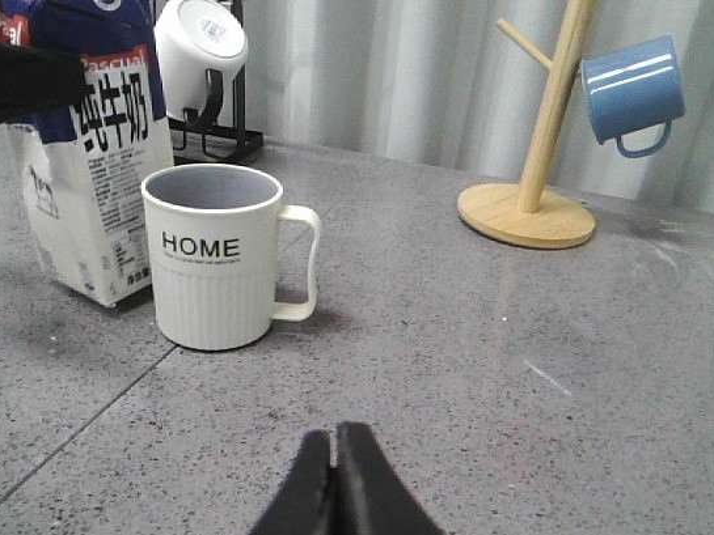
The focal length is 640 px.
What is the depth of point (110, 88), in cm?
36.7
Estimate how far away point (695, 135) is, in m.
0.71
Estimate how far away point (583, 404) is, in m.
0.38
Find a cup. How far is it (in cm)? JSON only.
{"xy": [215, 215], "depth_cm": 35.0}
